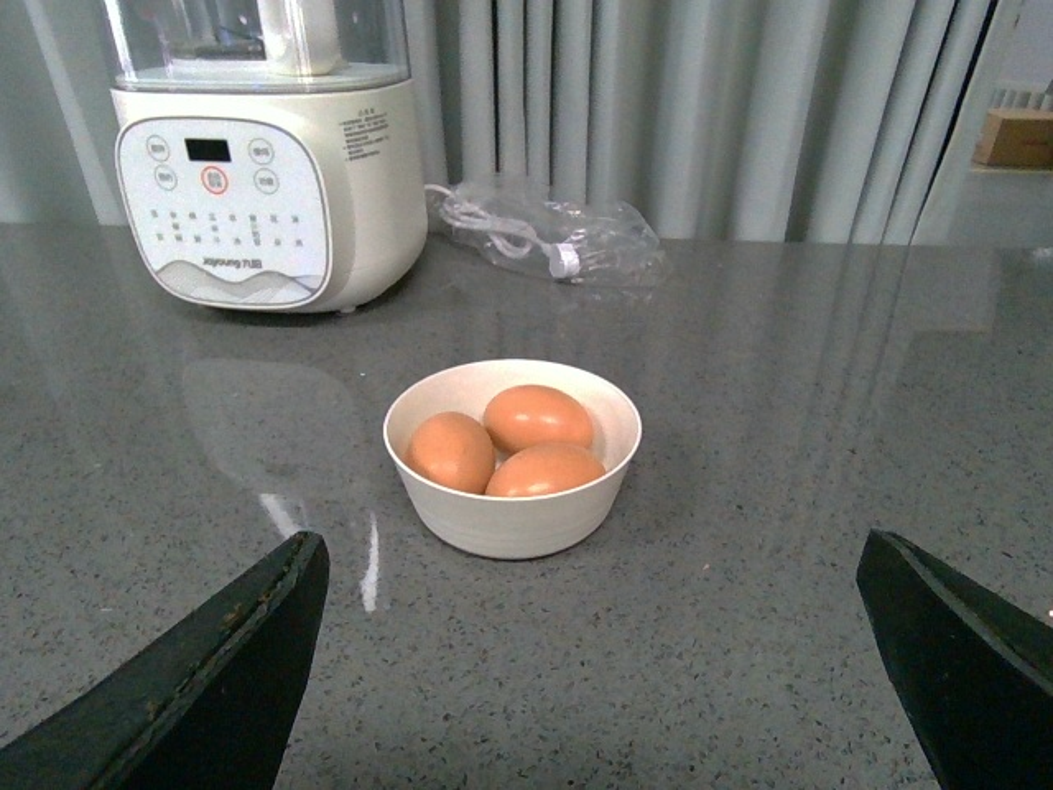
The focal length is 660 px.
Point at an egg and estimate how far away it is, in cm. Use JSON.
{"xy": [451, 453], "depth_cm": 29.3}
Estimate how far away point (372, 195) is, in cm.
47.2
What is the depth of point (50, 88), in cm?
68.6
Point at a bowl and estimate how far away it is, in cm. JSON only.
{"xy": [499, 527], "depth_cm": 26.9}
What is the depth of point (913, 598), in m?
0.09
